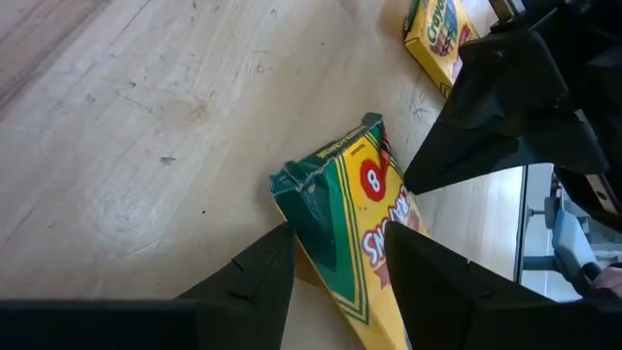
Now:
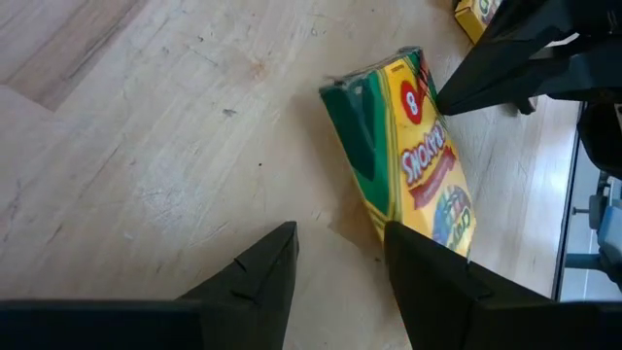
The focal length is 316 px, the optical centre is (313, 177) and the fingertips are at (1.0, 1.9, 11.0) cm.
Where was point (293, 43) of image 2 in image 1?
[237, 81]
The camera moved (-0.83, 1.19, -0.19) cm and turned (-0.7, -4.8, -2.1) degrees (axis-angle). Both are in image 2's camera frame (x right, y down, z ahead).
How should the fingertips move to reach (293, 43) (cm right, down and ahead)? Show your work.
Match in image 1: (237, 81)
Lens distortion: small
Corrected for the turn = (237, 81) rotated by (0.7, 4.8, 2.1) degrees = (268, 76)
Disparity in y = 76 - 43 = 33 px
Pixels from centre = 76 - 177 = -101 px
Depth = (focal length * move down - pixels from centre * move ahead) / disparity = (316 * 1.19 - (-101) * (-0.19)) / 33 = (376.04 - 19.19) / 33 = 356.85 / 33 = 10.8 cm
Right of the camera = (x - centre x) * depth / focal length = (293 - 313) * 10.8 / 316 = -0.7 cm
Down from the camera = (y - centre y) * depth / focal length = (43 - 177) * 10.8 / 316 = -4.6 cm
Offset = (right, down, depth) - fingertips = (-0.7, -4.6, 10.8) - (1.0, 1.9, 11.0) = (-1.7, -6.5, -0.2) cm
Would the fingertips close on that exact spot? no
